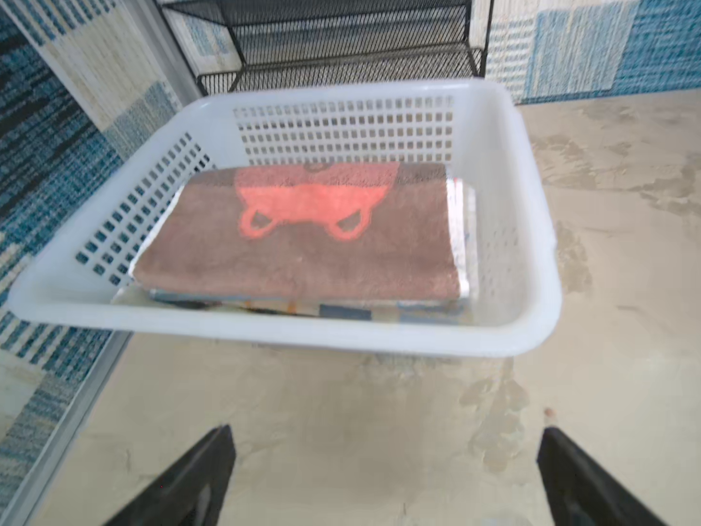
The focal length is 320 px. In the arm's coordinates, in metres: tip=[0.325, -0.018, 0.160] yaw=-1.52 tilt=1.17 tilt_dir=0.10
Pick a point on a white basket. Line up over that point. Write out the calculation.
White basket: pixel (292, 337)
Where the gripper would land: (411, 471)
Offset right in the picture ≈ -0.052 m
Offset up in the picture ≈ 0.045 m
Picture right, in the arm's axes = (cos(yaw), sin(yaw)) = (cos(-1.52), sin(-1.52)) = (0.051, -0.999)
Picture up, in the arm's axes = (-sin(yaw), cos(yaw)) = (0.999, 0.051)
Move = offset right × picture right + offset up × picture up = -0.052 × (0.051, -0.999) + 0.045 × (0.999, 0.051) = (0.042, 0.054) m
Target = tip + move = (0.325, -0.018) + (0.042, 0.054) = (0.367, 0.036) m
Distance to move = √(0.042² + 0.054²) = 0.068 m
Lined up before moving (within 0.02 m)? 0.068 ≥ 0.02, so no
